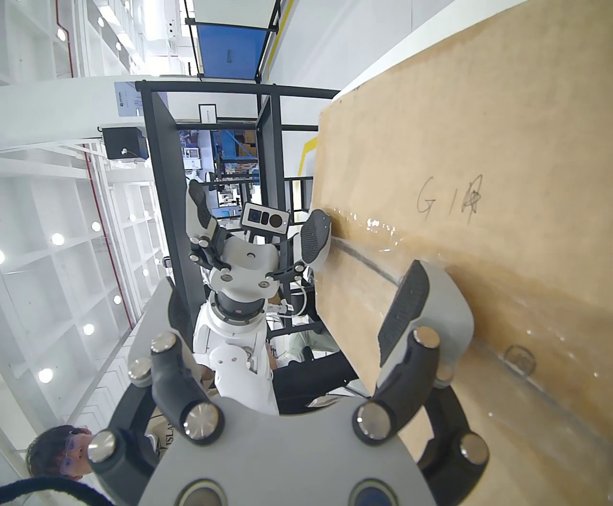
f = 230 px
Give me the range from the camera to the surface at (169, 140). Use millimetres. Digits only.
687
the depth at the lid at (503, 143) in millimetres? Digits only.
78
Camera distance of the surface at (222, 100) in millimetres? Digits only.
2843
